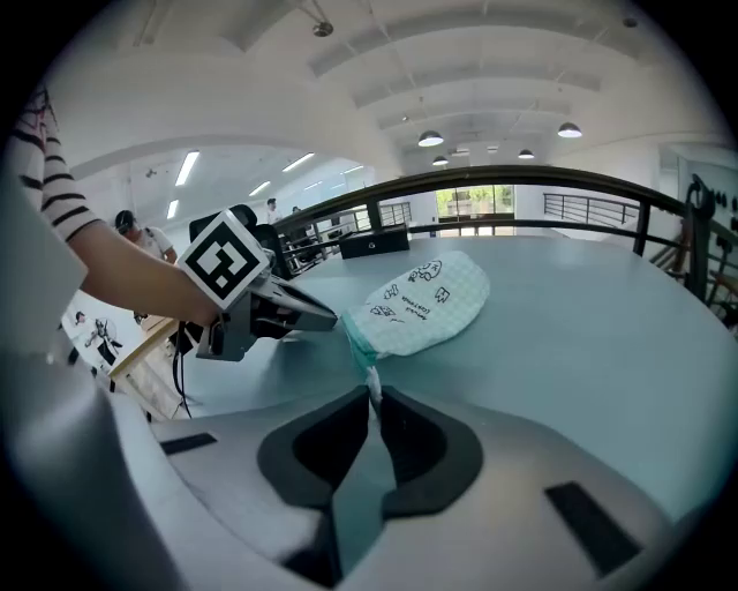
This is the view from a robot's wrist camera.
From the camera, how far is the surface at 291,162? 3762 mm
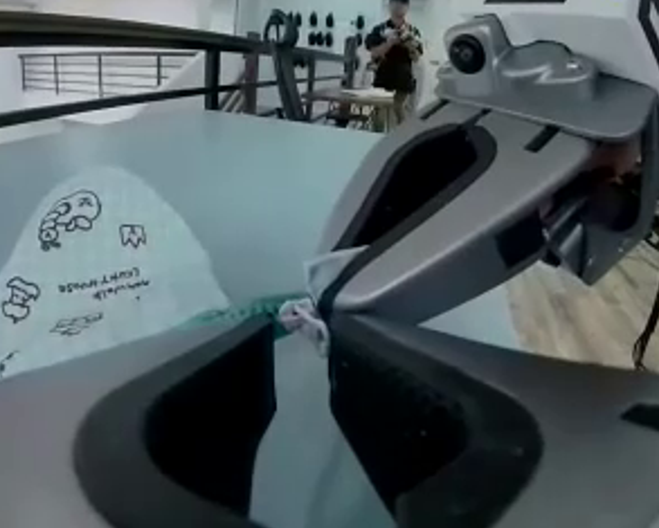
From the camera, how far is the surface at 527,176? 103 mm
